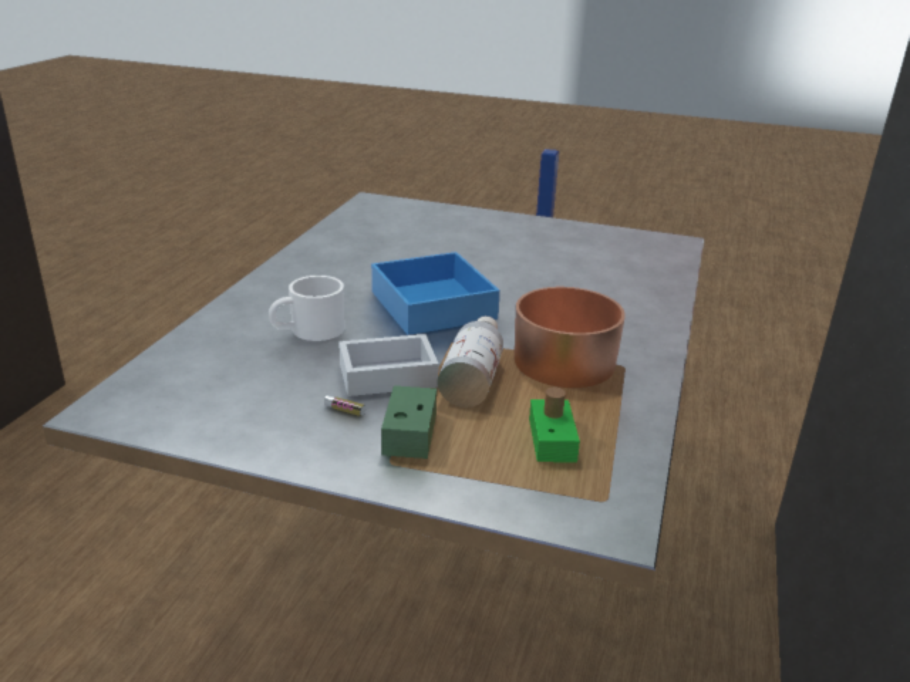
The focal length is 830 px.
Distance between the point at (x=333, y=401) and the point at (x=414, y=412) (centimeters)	12
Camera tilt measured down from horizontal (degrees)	28
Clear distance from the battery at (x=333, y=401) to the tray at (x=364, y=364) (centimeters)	2
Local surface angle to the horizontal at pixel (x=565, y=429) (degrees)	0
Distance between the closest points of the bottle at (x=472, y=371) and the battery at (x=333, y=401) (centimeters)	9
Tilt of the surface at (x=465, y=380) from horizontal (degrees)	90
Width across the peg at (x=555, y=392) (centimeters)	2
